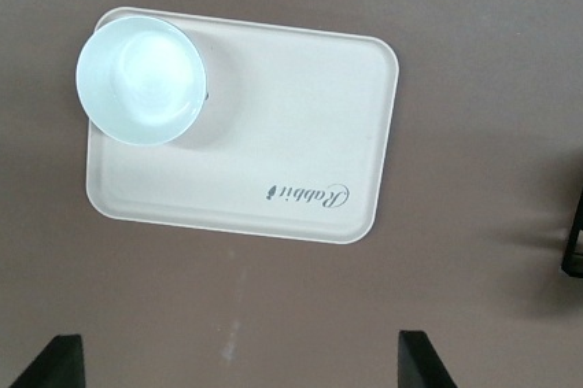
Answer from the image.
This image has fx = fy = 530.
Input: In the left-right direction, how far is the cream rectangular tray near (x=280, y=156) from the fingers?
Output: Right 1.3cm.
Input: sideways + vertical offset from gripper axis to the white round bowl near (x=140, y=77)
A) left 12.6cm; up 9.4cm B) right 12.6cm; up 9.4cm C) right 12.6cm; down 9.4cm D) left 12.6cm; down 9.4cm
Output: A
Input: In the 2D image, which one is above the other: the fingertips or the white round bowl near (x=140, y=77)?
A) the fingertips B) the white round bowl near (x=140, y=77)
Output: B
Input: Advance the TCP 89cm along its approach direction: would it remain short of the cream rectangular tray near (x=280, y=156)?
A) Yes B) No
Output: B
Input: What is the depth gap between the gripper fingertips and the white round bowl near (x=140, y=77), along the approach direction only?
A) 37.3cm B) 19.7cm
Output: A
